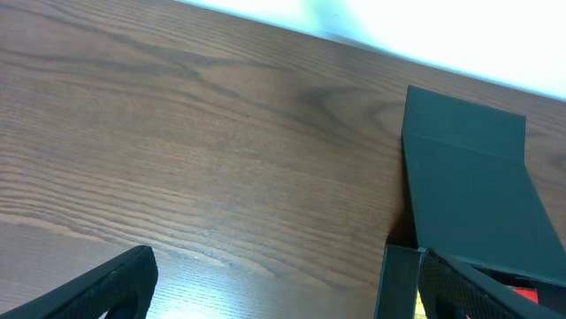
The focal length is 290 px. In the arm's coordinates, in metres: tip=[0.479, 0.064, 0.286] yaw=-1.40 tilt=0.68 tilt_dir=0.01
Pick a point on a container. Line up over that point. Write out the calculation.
Container: at (468, 177)
Going straight down, the gripper lands at: (256, 232)
Error right in the picture ≈ 0.294 m
Error up in the picture ≈ 0.074 m
Picture right, in the arm's axes = (cos(yaw), sin(yaw)) = (cos(-1.40), sin(-1.40)) = (0.170, -0.985)
Picture up, in the arm's axes = (-sin(yaw), cos(yaw)) = (0.985, 0.170)
Move = error right × picture right + error up × picture up = 0.294 × (0.170, -0.985) + 0.074 × (0.985, 0.170) = (0.123, -0.277) m
Goal = tip + move = (0.479, 0.064) + (0.123, -0.277) = (0.602, -0.213) m
Length of the move = √(0.123² + (-0.277)²) = 0.303 m
Lined up to begin with (within 0.02 m)? 0.303 ≥ 0.02, so no
